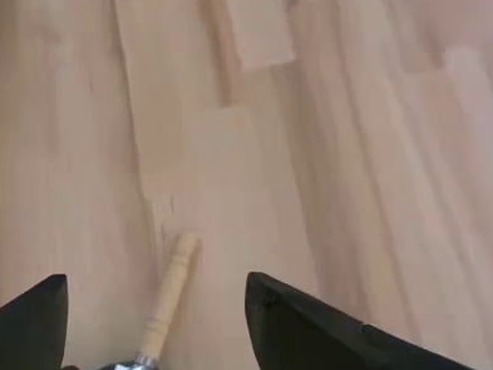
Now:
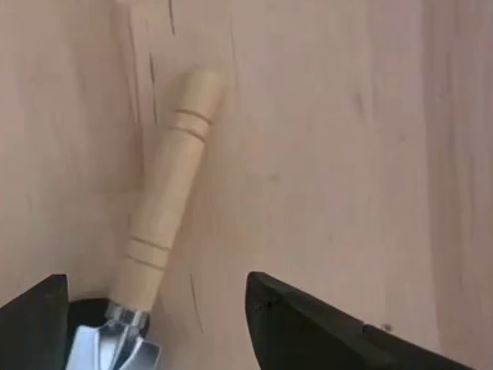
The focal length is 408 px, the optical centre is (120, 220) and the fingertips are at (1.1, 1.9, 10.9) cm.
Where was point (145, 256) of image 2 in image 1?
[154, 326]
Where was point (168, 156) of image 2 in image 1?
[169, 275]
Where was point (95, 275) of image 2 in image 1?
[131, 346]
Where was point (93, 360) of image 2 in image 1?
out of view
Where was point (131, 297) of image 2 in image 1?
[147, 349]
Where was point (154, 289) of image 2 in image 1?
[160, 345]
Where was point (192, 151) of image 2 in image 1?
[181, 272]
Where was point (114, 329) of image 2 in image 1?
[137, 368]
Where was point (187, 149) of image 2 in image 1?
[179, 272]
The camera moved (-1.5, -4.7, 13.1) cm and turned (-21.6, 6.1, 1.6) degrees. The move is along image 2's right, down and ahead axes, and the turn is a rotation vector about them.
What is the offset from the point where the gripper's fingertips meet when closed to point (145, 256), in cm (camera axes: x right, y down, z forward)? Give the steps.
Same point in image 1: (154, 326)
Lens distortion: small
Corrected for the turn = (154, 326) rotated by (21.6, -6.1, -1.6) degrees = (110, 169)
Shift in y = 169 − 256 = -87 px
Pixels from centre = 169 − 220 = -51 px
Depth = (focal length × move down − pixels from centre × move ahead) ÷ shift = (408 × (-4.7) − (-51) × 13.1) ÷ (-87) = (-1917.6 − (-668.1)) ÷ (-87) = -1249.5 ÷ (-87) = 14.4 cm
Right of the camera = (x − centre x) × depth ÷ focal length = (145 − 120) × 14.4 ÷ 408 = 0.9 cm
Down from the camera = (y − centre y) × depth ÷ focal length = (256 − 220) × 14.4 ÷ 408 = 1.3 cm
From the fingertips = (right, down, depth) − fingertips = (0.9, 1.3, 14.4) − (1.1, 1.9, 10.9) = (-0.2, -0.6, 3.5) cm
Would closing now pinch that exact spot? no
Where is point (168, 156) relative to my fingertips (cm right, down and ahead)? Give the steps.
Same point in image 1: (169, 275)
Lens distortion: small
Corrected for the turn = (169, 275) rotated by (21.6, -6.1, -1.6) degrees = (125, 118)
Shift in x = 125 − 168 = -43 px
Pixels from centre = 125 − 120 = 5 px
Depth = (focal length × move right − pixels from centre × move ahead) ÷ shift = (408 × (-1.5) − 5 × 13.1) ÷ (-43) = (-612 − 65.5) ÷ (-43) = -677.5 ÷ (-43) = 15.8 cm
Right of the camera = (x − centre x) × depth ÷ focal length = (168 − 120) × 15.8 ÷ 408 = 1.9 cm
Down from the camera = (y − centre y) × depth ÷ focal length = (156 − 220) × 15.8 ÷ 408 = -2.5 cm
From the fingertips = (right, down, depth) − fingertips = (1.9, -2.5, 15.8) − (1.1, 1.9, 10.9) = (0.8, -4.4, 4.9) cm
Would closing now pinch that exact spot? no
